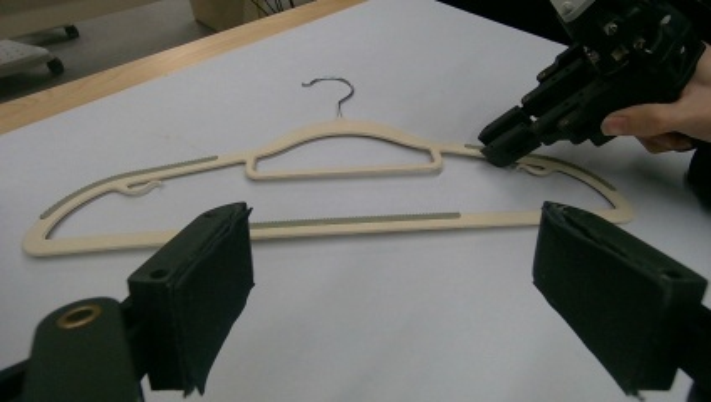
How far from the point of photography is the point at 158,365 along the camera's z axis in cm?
6.7

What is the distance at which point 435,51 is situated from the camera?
1.427 feet

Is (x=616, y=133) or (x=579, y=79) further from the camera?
(x=579, y=79)

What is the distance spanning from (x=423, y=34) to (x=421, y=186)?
0.907 ft

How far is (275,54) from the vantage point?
414 mm

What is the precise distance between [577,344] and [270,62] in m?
0.38

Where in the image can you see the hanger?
[344,171]

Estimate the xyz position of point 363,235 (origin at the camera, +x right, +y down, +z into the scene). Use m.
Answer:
(0.005, 0.023, 0.247)

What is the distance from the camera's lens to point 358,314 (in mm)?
208

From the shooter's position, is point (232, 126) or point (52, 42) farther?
point (52, 42)

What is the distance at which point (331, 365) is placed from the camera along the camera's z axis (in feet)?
0.62

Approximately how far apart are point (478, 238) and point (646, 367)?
0.603 feet

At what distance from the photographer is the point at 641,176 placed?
296 mm

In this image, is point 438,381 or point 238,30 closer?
point 438,381

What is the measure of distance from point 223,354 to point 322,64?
31.6 cm

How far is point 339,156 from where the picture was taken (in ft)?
0.98

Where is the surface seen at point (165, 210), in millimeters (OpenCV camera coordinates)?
(-134, 6, 255)

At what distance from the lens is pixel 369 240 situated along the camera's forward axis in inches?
9.60
